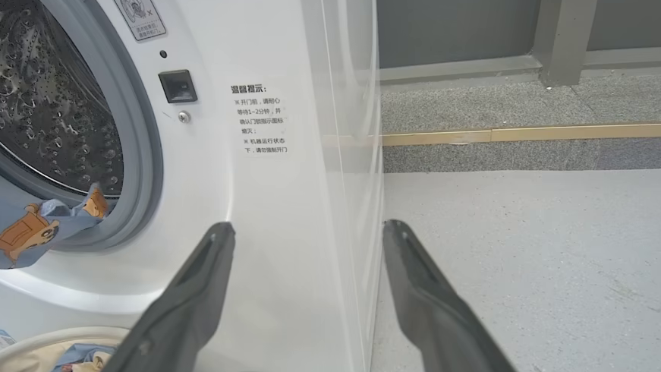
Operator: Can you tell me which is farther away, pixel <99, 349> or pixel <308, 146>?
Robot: pixel <99, 349>
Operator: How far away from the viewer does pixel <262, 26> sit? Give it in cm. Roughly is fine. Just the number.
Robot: 21
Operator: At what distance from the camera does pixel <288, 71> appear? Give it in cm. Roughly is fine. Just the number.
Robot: 22
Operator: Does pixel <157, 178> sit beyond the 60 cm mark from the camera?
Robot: No.
